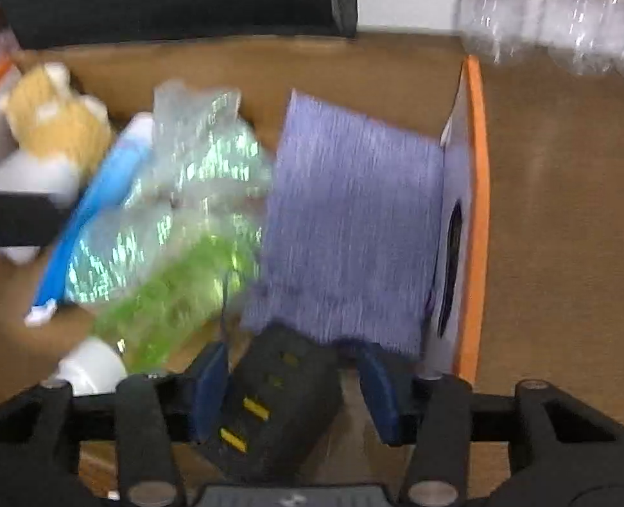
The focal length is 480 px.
Q1. distance camera the plush dog near (54, 121)
1: 13.4 centimetres
2: 90.3 centimetres
3: 25.3 centimetres
4: 47.8 centimetres
A1. 3

Q2. How far off is the spot at (488, 461) from whoever took this picture?
1: 26.7 centimetres
2: 18.5 centimetres
A2. 2

Q3. Compute the depth difference, the spot at (122, 67) minus the spot at (452, 281).
1: 14.7 centimetres
2: 27.7 centimetres
3: 7.8 centimetres
4: 4.1 centimetres
A3. 3

Q4. Give the depth of the spot at (382, 295) relative to the camera.
1: 66.9 centimetres
2: 37.9 centimetres
3: 21.5 centimetres
A4. 3

Q5. Tell me the distance from the camera to the spot at (314, 412).
1: 11.1 centimetres
2: 16.3 centimetres
A5. 2

